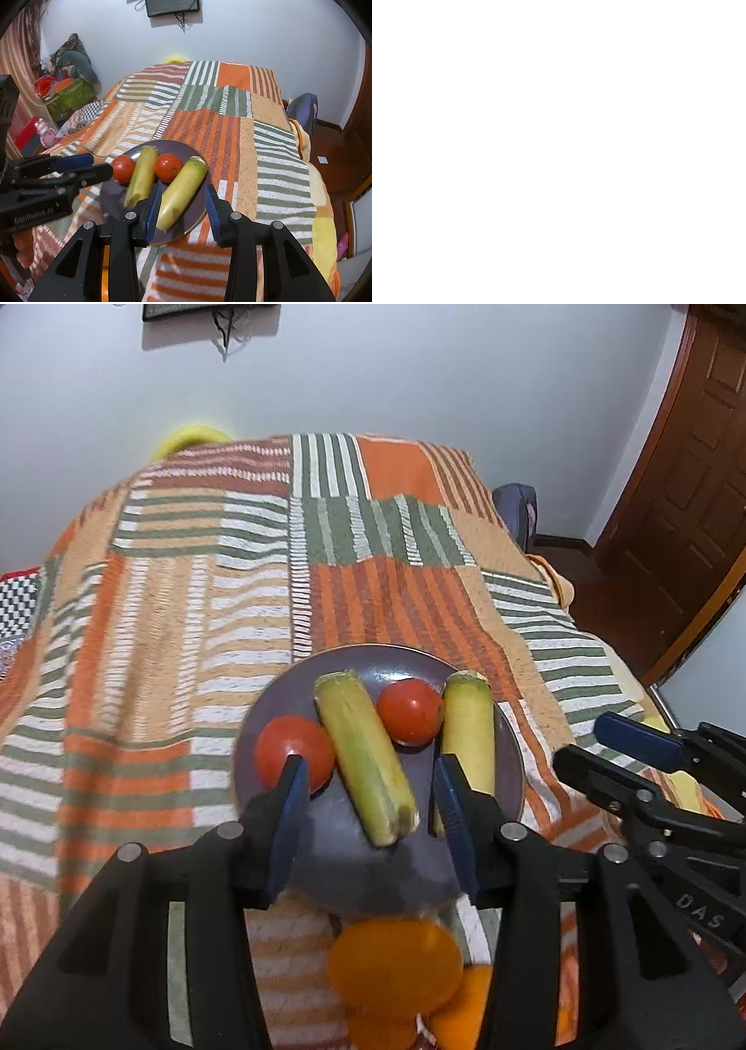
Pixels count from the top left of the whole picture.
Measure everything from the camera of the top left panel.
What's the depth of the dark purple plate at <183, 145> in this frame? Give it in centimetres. Approx. 27 cm
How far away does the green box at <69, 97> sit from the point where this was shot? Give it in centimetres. Approx. 100 cm
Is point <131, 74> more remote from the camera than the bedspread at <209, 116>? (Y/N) Y
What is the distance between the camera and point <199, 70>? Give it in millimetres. Approx. 450 mm
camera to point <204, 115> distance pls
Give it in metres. Approx. 0.33 m
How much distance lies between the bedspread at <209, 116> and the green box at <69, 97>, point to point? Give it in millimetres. Approx. 1419 mm
